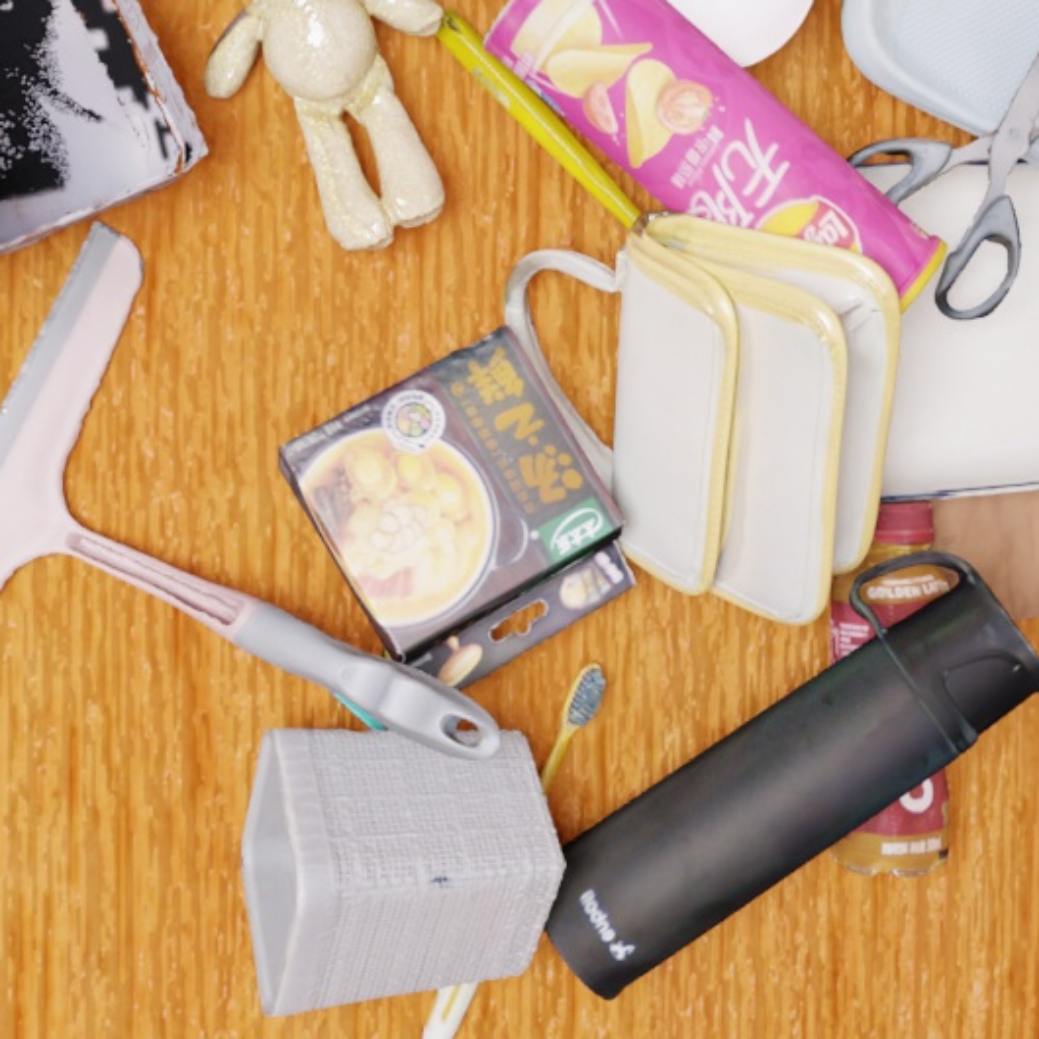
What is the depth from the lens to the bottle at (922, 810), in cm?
85.6
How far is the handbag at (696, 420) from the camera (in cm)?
77.8
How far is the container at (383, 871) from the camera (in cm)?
75.3
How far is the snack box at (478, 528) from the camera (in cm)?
77.6
